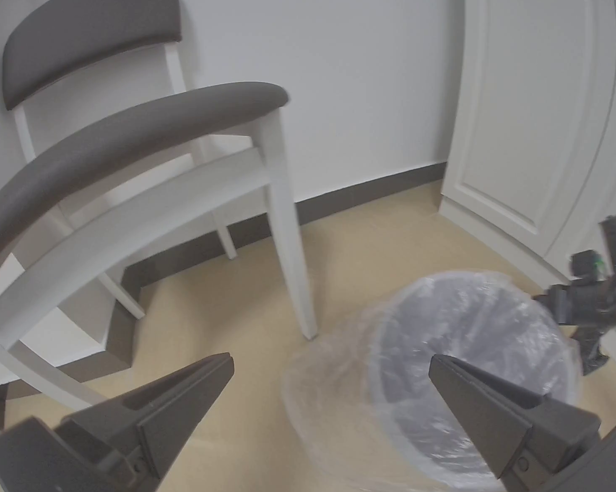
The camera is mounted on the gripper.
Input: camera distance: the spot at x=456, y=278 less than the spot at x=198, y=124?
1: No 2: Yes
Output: 1
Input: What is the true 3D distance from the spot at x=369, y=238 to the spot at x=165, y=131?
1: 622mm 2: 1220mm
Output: 1
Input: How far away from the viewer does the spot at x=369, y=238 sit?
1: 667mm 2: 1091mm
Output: 1
